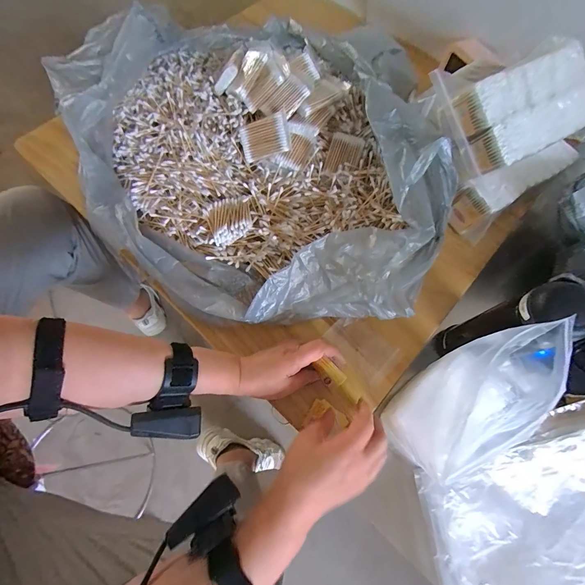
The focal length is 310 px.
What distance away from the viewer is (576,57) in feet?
1.377

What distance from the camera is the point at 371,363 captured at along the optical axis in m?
0.433

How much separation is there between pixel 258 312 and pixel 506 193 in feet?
1.359

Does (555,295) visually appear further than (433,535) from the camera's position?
No

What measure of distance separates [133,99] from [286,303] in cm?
45.7

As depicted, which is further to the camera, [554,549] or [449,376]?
[554,549]

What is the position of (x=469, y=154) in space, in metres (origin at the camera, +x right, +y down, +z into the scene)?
(0.247, -0.193, 0.428)

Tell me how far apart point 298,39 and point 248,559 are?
2.468 feet

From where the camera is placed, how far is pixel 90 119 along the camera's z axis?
1.694 ft

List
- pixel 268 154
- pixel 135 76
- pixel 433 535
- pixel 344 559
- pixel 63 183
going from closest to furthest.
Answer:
pixel 433 535
pixel 268 154
pixel 135 76
pixel 63 183
pixel 344 559

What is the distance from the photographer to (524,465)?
1.333ft

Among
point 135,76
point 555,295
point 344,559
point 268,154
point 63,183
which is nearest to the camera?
point 555,295

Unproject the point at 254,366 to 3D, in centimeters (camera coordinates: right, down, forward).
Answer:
(-4.7, 9.1, 38.1)

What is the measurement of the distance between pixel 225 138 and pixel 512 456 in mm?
636

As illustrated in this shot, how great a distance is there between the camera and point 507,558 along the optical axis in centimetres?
37.5

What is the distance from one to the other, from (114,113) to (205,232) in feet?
0.919

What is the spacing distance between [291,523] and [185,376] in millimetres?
179

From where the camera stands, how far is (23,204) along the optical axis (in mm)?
552

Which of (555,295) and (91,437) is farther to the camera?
(91,437)

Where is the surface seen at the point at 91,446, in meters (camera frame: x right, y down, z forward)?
(-0.554, 0.426, 0.850)

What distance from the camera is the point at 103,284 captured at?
0.741 metres

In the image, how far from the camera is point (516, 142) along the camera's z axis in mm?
398

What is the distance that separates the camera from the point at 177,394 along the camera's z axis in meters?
0.342
